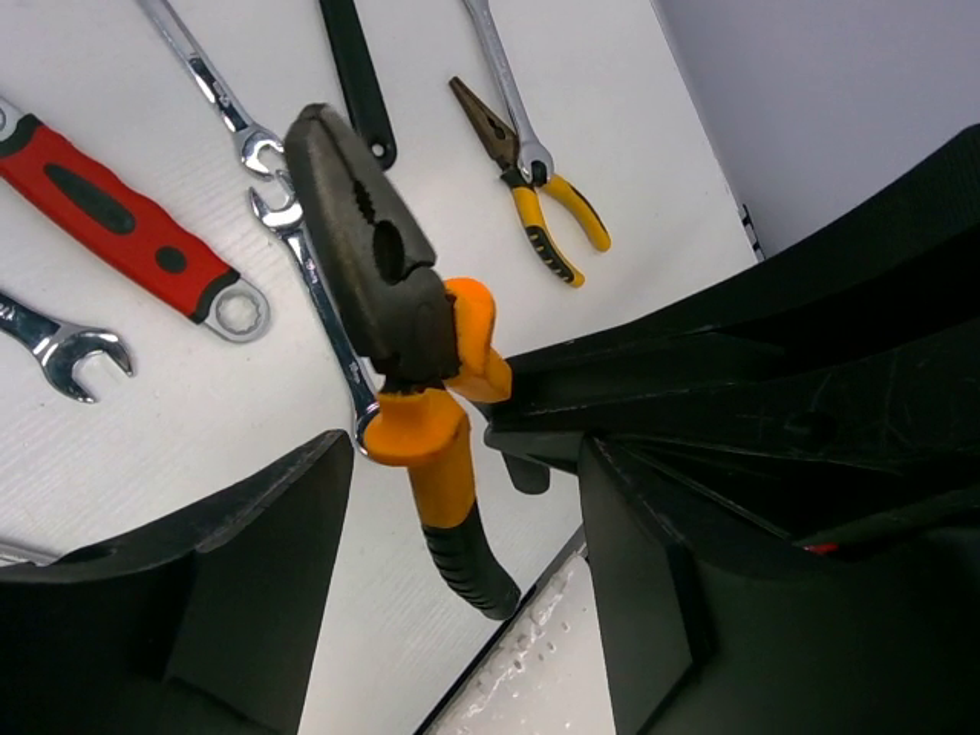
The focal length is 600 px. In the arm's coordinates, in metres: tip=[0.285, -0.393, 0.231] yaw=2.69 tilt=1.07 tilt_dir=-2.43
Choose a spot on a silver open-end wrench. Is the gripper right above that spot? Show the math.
Silver open-end wrench: pixel (58, 345)
Going straight down, the gripper lands at: (245, 422)
Error right in the image ≈ -0.083 m
Error up in the image ≈ 0.035 m
Image right, in the arm's axes = (cos(yaw), sin(yaw)) = (cos(2.69), sin(2.69)) = (-0.900, 0.436)
Image up, in the arm's axes = (-sin(yaw), cos(yaw)) = (-0.436, -0.900)
Move = error right × image right + error up × image up = -0.083 × (-0.900, 0.436) + 0.035 × (-0.436, -0.900) = (0.059, -0.068) m
Goal = tip + move = (0.285, -0.393) + (0.059, -0.068) = (0.344, -0.461) m
Distance to move = √(0.059² + (-0.068)²) = 0.090 m
Lined up (within 0.02 m)? 0.090 ≥ 0.02, so no
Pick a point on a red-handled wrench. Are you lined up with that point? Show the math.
Red-handled wrench: pixel (111, 218)
Going straight down, the gripper lands at: (245, 422)
Error right in the image ≈ -0.065 m
Error up in the image ≈ 0.093 m
Image right, in the arm's axes = (cos(yaw), sin(yaw)) = (cos(2.69), sin(2.69)) = (-0.900, 0.436)
Image up, in the arm's axes = (-sin(yaw), cos(yaw)) = (-0.436, -0.900)
Move = error right × image right + error up × image up = -0.065 × (-0.900, 0.436) + 0.093 × (-0.436, -0.900) = (0.018, -0.112) m
Goal = tip + move = (0.285, -0.393) + (0.018, -0.112) = (0.303, -0.505) m
Distance to move = √(0.018² + (-0.112)²) = 0.113 m
Lined up (within 0.02 m)? 0.113 ≥ 0.02, so no
